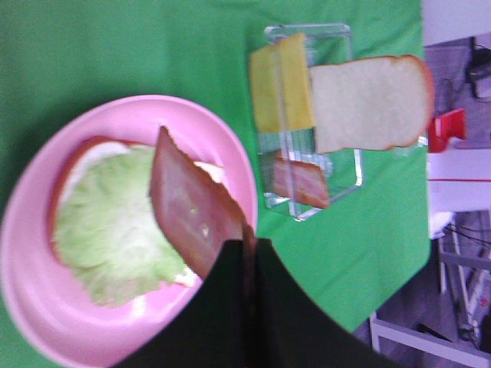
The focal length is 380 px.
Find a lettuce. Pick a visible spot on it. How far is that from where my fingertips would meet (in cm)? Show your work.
Where the fingertips would meet: at (243, 266), depth ~ 12.1 cm
Lettuce: at (107, 230), depth ~ 26.8 cm
Ahead = object depth - fingertip depth = 26.8 - 12.1 = 14.7 cm
Right of the fingertips ~ -9.6 cm
Down from the fingertips ~ 1.3 cm
Total distance = sqrt(ahead**2 + right**2 + down**2) = sqrt(14.7**2 + (-9.6)**2 + 1.3**2) = 17.6 cm
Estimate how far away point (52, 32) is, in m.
0.266
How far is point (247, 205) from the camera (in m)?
0.363
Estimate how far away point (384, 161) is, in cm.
60.2
